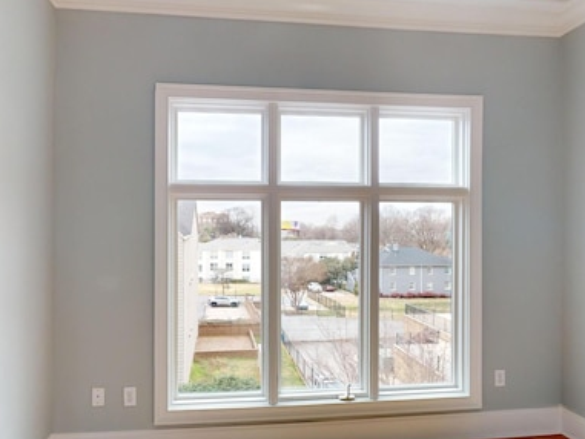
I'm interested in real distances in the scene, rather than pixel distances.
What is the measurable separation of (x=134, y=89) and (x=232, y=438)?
7.18 ft

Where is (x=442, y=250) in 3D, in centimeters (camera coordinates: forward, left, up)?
(306, -100, -22)

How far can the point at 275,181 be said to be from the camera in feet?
9.12

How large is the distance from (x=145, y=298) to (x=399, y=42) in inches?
89.7

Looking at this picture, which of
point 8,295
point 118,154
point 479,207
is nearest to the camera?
point 8,295

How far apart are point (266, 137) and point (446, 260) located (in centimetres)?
146

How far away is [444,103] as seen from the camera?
2.98 metres

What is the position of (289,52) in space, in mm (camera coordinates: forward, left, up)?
(2777, 34, 1036)

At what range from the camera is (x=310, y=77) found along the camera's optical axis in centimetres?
281

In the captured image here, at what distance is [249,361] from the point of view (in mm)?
2775

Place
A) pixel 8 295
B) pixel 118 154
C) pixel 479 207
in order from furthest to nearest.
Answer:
1. pixel 479 207
2. pixel 118 154
3. pixel 8 295

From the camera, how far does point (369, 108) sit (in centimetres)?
291

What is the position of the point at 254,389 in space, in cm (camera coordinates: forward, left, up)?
(276, 26, -109)

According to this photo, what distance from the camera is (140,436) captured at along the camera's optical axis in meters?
2.51

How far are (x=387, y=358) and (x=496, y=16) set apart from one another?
2.34m

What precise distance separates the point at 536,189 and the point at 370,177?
113cm

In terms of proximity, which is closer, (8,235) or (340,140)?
(8,235)

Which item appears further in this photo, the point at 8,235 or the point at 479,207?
the point at 479,207

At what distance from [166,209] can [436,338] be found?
1975 millimetres

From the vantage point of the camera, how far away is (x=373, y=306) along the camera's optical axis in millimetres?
2894

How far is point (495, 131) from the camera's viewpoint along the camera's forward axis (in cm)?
305

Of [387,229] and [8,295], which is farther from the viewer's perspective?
[387,229]

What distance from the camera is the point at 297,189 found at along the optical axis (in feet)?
9.19
